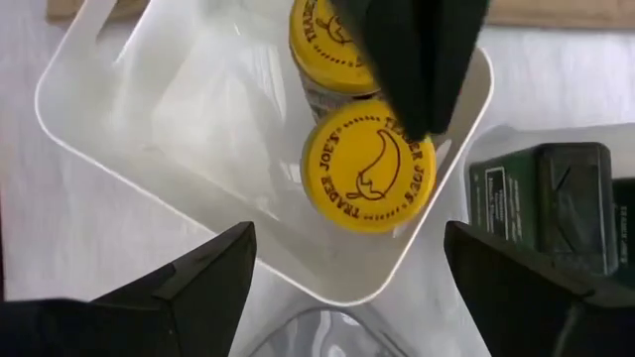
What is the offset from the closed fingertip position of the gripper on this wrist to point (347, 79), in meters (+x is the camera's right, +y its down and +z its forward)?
(-0.001, -0.055, 0.009)

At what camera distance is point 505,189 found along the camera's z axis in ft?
0.556

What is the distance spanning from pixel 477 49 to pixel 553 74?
0.389ft

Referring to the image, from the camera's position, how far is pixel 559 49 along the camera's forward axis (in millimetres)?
226

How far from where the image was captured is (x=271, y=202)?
23.0 centimetres

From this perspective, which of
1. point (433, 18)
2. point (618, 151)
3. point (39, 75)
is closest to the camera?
point (433, 18)

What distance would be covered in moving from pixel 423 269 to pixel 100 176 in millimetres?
247

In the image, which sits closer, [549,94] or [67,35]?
[67,35]

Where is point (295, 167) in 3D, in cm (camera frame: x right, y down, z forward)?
(-1.9, -0.9, 23.0)

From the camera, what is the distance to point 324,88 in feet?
0.411

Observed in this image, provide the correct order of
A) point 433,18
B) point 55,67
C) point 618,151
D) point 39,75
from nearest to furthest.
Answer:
point 433,18
point 55,67
point 618,151
point 39,75

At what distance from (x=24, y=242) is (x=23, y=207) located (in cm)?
2.7

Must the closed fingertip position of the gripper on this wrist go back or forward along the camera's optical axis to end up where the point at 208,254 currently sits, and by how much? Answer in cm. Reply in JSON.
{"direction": "back", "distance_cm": 3.0}

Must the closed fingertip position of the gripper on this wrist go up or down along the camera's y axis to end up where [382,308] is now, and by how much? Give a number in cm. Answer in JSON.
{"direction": "down", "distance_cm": 7.0}

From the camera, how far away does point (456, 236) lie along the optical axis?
0.325 feet

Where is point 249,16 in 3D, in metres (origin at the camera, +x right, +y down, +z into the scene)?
(-0.054, -0.120, 0.235)

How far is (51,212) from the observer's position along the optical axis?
244 millimetres

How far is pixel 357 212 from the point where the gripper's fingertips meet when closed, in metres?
0.009

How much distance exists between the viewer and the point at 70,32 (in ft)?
0.533

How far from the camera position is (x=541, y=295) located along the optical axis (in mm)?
66

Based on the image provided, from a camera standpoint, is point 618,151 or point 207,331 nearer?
point 207,331

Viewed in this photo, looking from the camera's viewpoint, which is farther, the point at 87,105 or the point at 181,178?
the point at 181,178

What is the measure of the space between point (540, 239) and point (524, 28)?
6.60 inches

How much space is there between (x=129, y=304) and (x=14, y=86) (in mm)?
301

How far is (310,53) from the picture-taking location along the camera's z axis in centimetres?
12.0

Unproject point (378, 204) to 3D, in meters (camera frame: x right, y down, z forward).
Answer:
(0.020, 0.009, 0.114)

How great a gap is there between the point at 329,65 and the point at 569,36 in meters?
0.210
